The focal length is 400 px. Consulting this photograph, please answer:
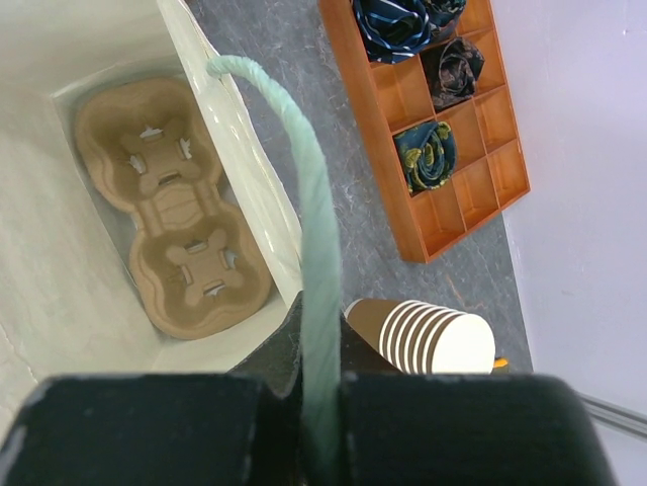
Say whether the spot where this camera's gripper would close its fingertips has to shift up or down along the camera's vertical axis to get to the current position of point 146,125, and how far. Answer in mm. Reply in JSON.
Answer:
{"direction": "up", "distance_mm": 115}

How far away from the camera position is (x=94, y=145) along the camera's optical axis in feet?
0.973

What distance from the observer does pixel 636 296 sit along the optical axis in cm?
57.7

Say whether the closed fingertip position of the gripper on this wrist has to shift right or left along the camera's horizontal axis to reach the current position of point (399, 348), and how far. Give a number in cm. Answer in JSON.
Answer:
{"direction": "right", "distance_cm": 8.2}

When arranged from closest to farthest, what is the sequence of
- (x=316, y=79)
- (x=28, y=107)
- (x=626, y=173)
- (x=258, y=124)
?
(x=28, y=107) < (x=258, y=124) < (x=316, y=79) < (x=626, y=173)

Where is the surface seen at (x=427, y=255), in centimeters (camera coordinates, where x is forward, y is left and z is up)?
(52.1, -13.9, -1.5)

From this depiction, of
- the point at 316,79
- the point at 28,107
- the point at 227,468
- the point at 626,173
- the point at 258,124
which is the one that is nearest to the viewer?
the point at 227,468

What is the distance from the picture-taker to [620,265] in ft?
1.896

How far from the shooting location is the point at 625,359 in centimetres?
62.6

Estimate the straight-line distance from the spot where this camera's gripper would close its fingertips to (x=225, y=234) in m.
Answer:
0.199

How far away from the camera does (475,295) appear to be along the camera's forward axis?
65.6cm

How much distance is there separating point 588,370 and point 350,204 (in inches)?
21.16

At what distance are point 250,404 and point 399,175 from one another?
0.474 m

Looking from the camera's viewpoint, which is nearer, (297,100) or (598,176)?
(297,100)

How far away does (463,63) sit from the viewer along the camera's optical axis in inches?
19.85

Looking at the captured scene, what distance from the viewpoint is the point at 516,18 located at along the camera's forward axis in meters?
0.558

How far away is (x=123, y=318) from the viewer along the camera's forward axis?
0.307 m

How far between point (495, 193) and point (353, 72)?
28.7cm

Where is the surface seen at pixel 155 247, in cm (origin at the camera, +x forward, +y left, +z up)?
(31.7, 13.4, -0.3)

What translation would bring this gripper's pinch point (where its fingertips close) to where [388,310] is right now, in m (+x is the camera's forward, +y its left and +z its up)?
(0.294, -0.077, -0.053)

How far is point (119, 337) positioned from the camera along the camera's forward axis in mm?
295

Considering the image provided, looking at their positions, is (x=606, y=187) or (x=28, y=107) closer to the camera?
(x=28, y=107)

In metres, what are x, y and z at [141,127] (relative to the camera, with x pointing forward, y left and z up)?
(0.311, 0.143, 0.093)

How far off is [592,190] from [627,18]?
0.218 metres

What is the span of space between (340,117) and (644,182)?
0.411m

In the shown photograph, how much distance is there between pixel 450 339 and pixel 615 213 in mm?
375

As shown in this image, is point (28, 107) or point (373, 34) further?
point (373, 34)
